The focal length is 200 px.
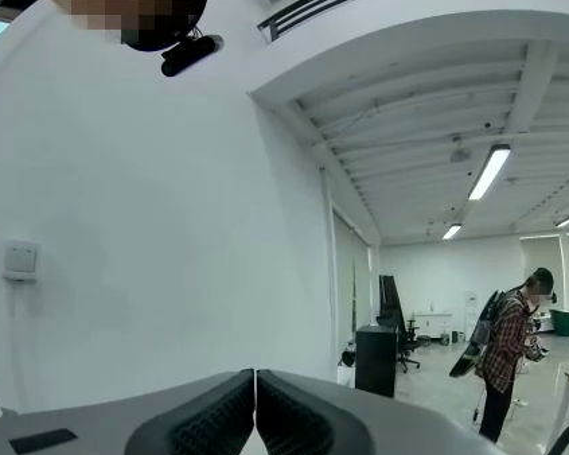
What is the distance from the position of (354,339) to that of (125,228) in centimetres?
345.5

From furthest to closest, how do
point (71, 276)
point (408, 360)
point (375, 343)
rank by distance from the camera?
point (408, 360) > point (375, 343) > point (71, 276)

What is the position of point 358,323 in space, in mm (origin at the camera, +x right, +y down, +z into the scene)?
(1423, 1721, 3430)

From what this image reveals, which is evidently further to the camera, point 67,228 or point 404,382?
point 404,382

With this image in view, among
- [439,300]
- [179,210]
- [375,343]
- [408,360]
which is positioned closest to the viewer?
[179,210]

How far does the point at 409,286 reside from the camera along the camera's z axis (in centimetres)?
450.9

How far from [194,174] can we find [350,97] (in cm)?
140.6

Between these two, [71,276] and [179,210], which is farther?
[179,210]

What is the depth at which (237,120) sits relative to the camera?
1.035 meters

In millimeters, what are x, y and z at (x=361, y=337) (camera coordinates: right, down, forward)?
(782, 1031, 1759)

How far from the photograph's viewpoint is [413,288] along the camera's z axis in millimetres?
4445

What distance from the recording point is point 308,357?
1232 mm

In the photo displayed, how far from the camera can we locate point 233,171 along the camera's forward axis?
926mm

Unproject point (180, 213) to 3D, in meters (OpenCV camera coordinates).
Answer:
(-0.348, -0.058, 0.642)

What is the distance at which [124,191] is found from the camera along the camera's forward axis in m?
0.486

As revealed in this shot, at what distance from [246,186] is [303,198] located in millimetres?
650

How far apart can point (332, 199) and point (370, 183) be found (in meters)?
0.698

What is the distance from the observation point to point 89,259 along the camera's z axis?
0.368 metres

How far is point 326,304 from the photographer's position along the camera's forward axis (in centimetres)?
162.3

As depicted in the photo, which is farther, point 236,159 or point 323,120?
point 323,120

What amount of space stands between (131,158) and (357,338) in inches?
85.34

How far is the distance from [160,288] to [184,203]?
306 millimetres

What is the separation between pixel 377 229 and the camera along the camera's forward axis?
4698 mm
